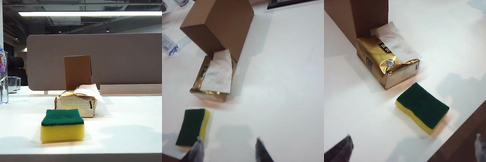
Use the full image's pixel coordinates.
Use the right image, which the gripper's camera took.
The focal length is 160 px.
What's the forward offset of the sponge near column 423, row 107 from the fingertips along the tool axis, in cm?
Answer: about 21.0 cm
